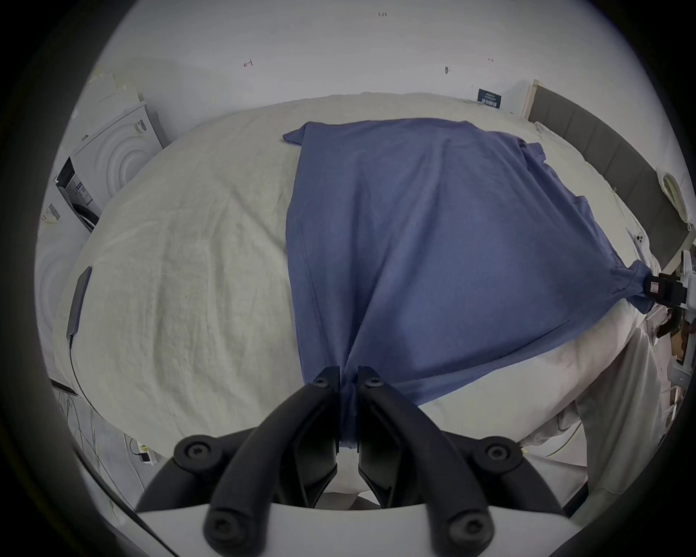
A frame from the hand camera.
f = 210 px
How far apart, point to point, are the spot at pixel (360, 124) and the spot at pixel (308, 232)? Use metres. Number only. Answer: 0.309
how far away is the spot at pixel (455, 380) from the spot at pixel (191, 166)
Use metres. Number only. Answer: 0.586
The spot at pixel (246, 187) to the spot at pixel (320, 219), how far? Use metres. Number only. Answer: 0.148
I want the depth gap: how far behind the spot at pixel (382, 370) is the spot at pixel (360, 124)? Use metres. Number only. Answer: 0.208
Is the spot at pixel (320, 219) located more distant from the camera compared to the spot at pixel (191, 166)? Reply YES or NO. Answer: NO
